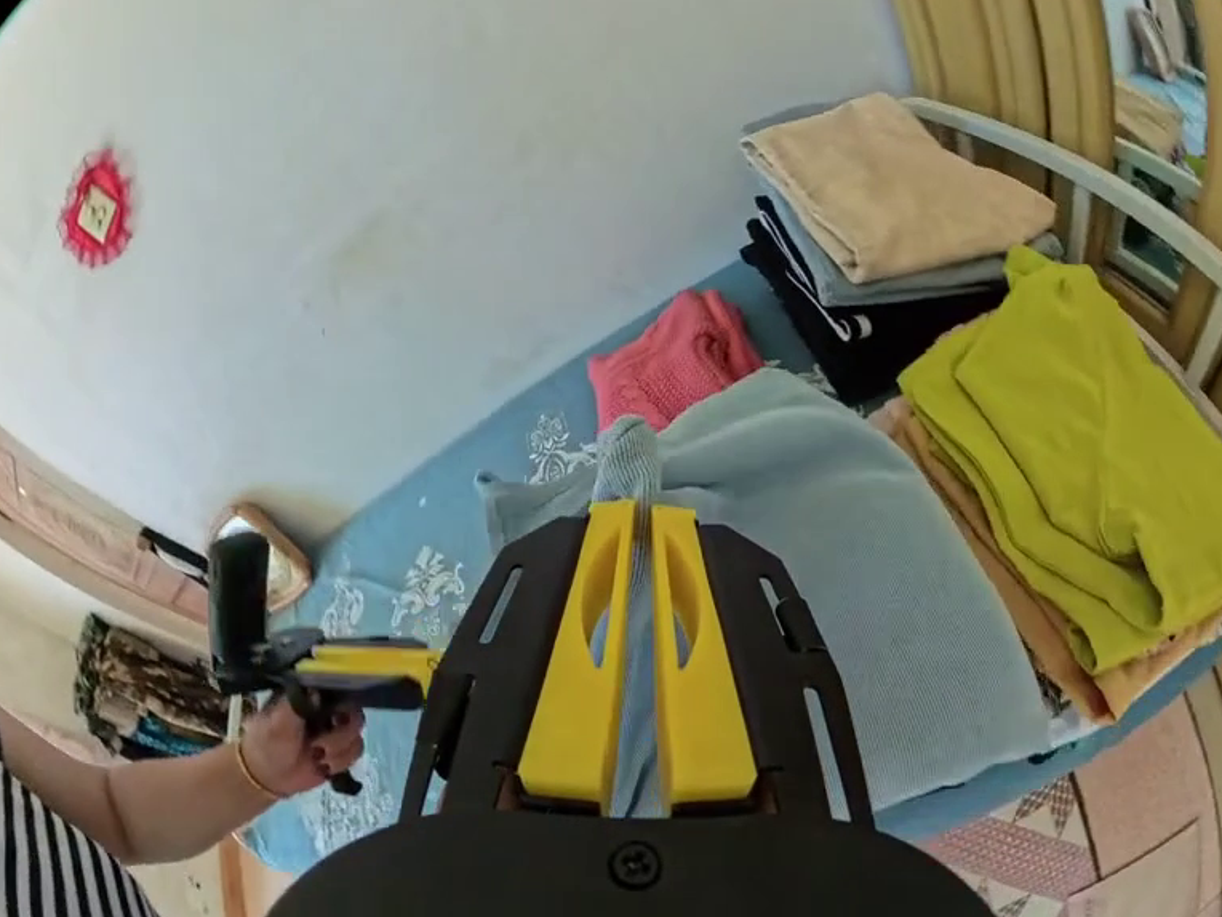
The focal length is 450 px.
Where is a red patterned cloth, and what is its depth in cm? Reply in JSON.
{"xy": [698, 344], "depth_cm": 65.3}
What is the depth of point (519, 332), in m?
0.99
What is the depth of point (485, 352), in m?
1.01
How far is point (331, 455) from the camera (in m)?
1.12
